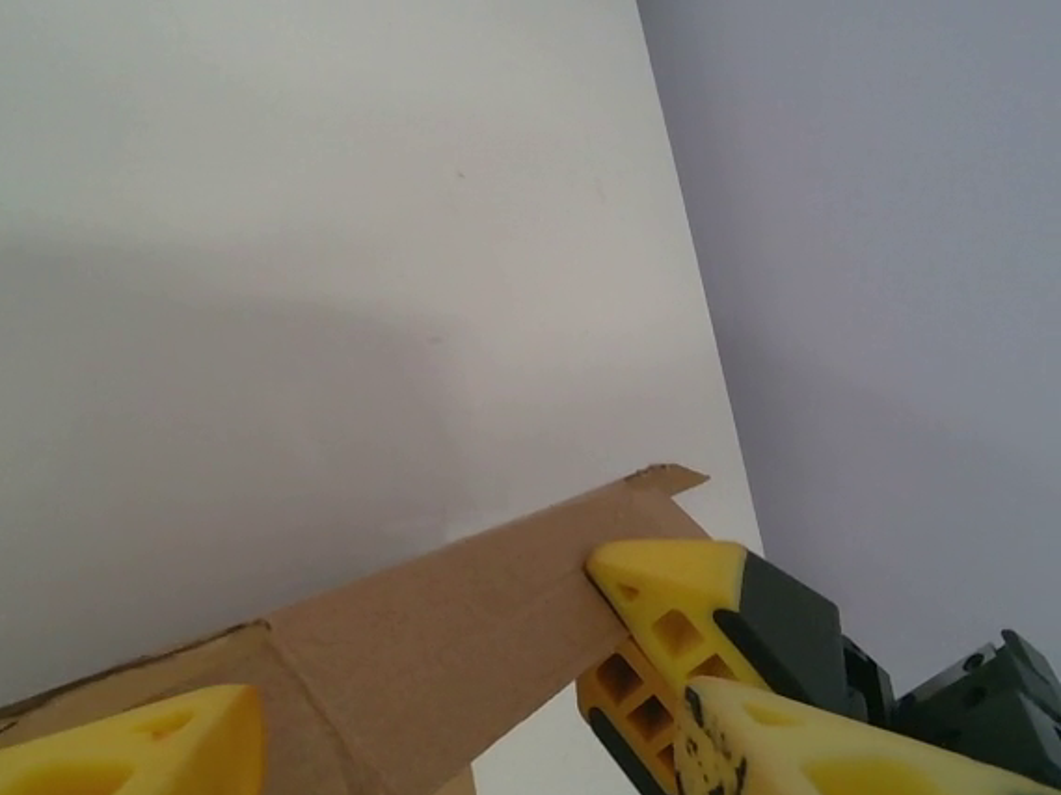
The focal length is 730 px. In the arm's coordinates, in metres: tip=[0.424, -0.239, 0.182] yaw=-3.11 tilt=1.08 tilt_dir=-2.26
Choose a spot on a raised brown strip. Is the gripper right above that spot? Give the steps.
Raised brown strip: at (429, 633)
Going straight down, the gripper lands at: (283, 702)
Offset right in the picture ≈ 0.034 m
Offset up in the picture ≈ 0.012 m
Picture right, in the arm's axes = (cos(yaw), sin(yaw)) = (cos(-3.11), sin(-3.11)) = (-1.000, -0.032)
Picture up, in the arm's axes = (-sin(yaw), cos(yaw)) = (0.032, -1.000)
Move = offset right × picture right + offset up × picture up = 0.034 × (-1.000, -0.032) + 0.012 × (0.032, -1.000) = (-0.034, -0.013) m
New position = tip + move = (0.424, -0.239) + (-0.034, -0.013) = (0.390, -0.252) m
Length of the move = √((-0.034)² + (-0.013)²) = 0.036 m
Lined up (within 0.02 m)? 0.036 ≥ 0.02, so no
